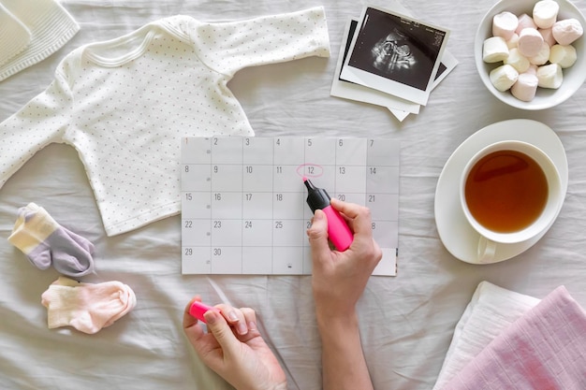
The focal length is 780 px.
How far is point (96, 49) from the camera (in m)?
0.758
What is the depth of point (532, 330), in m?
0.722
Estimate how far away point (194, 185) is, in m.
0.758
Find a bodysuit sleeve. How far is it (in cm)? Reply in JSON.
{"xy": [260, 40], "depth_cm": 76.0}
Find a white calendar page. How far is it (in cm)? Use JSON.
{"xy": [274, 196], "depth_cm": 75.9}
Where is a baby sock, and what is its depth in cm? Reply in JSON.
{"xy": [86, 304], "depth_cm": 75.2}
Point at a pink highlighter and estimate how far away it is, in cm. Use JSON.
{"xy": [332, 215], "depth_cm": 72.5}
